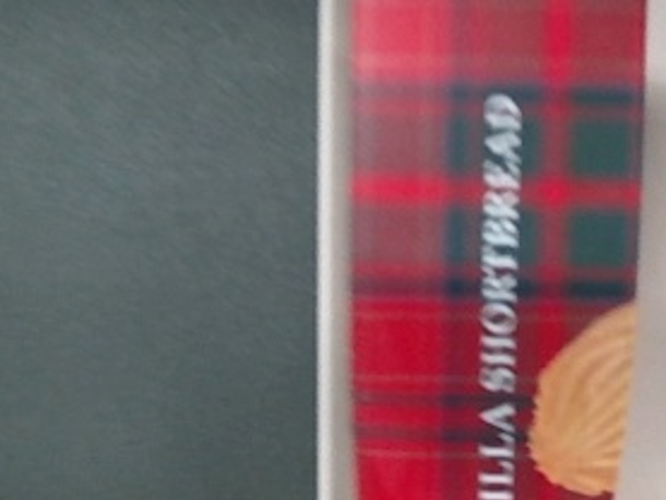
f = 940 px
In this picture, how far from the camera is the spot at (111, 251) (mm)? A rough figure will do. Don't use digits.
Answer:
Two hundred forty-four millimetres.
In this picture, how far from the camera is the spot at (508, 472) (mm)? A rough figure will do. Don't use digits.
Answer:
One hundred twenty-seven millimetres.
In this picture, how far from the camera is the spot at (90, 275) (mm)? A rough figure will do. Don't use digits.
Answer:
Two hundred forty-five millimetres.
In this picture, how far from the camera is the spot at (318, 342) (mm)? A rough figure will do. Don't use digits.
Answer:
Two hundred thirty-eight millimetres.
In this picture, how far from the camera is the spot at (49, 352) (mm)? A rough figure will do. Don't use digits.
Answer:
Two hundred forty-six millimetres.
